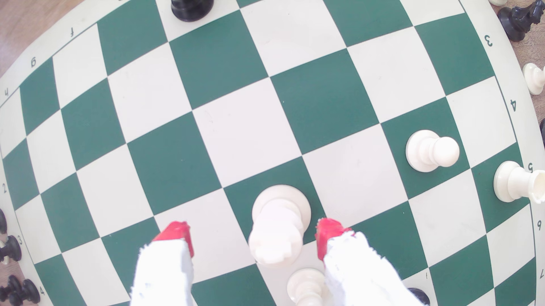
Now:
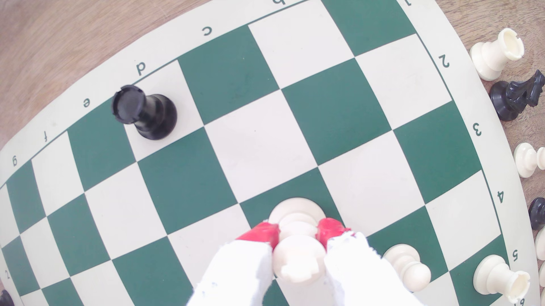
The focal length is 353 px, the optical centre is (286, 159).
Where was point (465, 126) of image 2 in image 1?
[478, 36]
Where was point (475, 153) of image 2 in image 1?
[488, 61]
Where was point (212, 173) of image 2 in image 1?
[245, 49]
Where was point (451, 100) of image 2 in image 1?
[464, 13]
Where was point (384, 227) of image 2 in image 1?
[409, 111]
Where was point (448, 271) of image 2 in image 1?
[470, 168]
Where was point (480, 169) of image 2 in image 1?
[493, 75]
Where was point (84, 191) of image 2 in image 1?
[107, 76]
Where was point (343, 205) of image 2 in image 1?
[370, 85]
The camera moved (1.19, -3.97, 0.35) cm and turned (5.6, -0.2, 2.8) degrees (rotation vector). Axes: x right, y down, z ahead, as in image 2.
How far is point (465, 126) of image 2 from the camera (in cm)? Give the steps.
In image 1: (478, 36)
Lens distortion: too large to triangulate
Depth ≈ 14.8 cm
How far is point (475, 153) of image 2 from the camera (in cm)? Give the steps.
In image 1: (488, 61)
Lens distortion: too large to triangulate
Depth ≈ 14.7 cm
